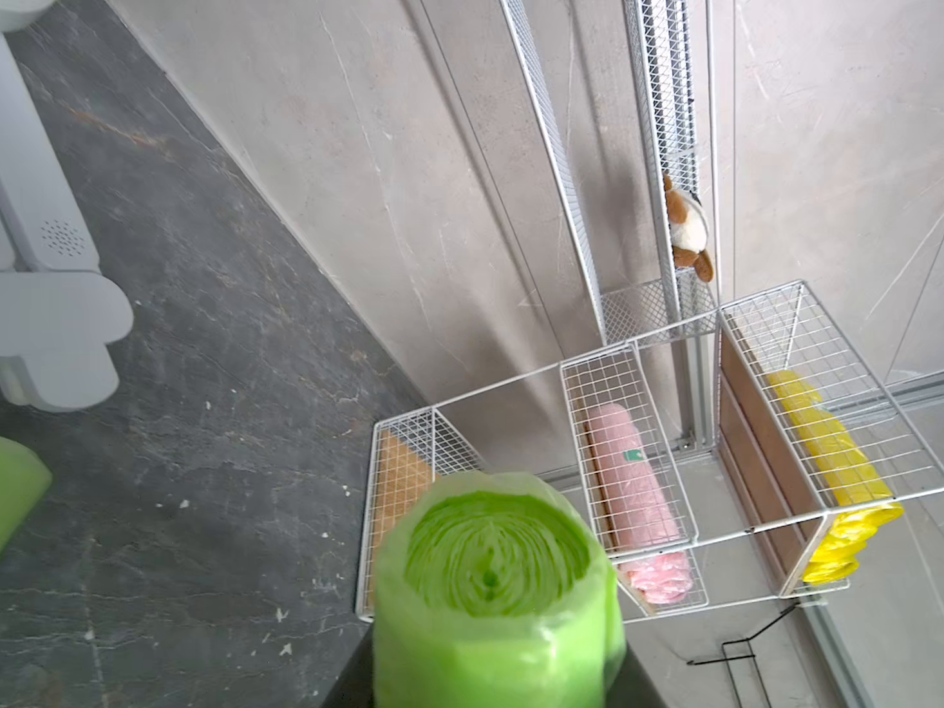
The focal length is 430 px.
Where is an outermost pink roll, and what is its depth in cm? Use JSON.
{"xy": [637, 508], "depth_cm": 36.8}
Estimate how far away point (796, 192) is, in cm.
50.5
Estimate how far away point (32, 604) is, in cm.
20.7
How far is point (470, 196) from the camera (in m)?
0.496
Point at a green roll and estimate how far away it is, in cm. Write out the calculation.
Position in the image: (457, 597)
Endpoints: (375, 622), (621, 622)
Size in pixels = 621 − 375 = 246 px
Actual size ≈ 4.0 cm
Depth = focal length × actual size ÷ size in pixels = 430 × 4.0 ÷ 246 = 7.0 cm
